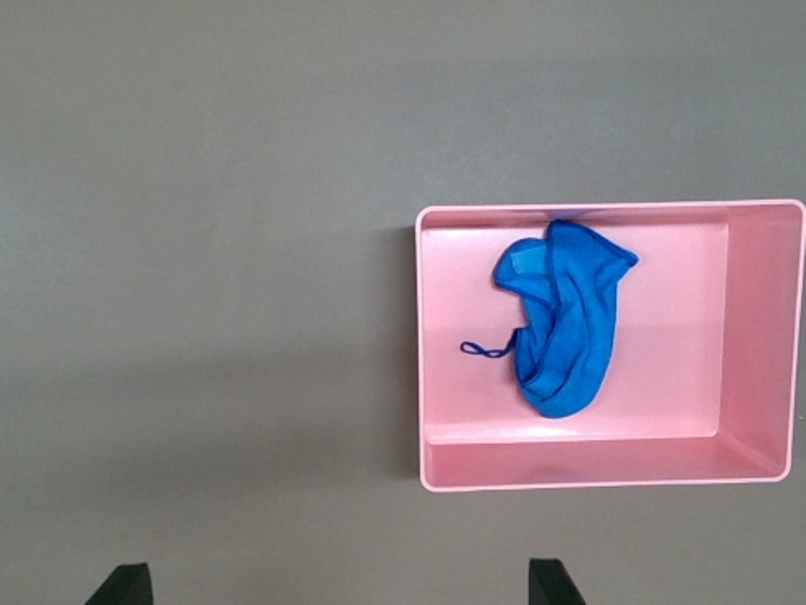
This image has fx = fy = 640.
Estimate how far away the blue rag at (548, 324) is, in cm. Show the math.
True size ≈ 16.7 cm
Opposite edges: (520, 389), (590, 229)
Size in pixels = sqrt((590 - 520)^2 + (389 - 229)^2) = 175 px
Distance = focal length * true size / size in pixels = 640 * 16.7 / 175 = 61.1 cm
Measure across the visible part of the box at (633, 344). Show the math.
True size ≈ 33.4 cm
Opposite edges: (419, 349), (797, 341)
Size in pixels = sqrt((797 - 419)^2 + (349 - 341)^2) = 378 px
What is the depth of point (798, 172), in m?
0.61
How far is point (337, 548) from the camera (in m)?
0.66
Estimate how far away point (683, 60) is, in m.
0.59
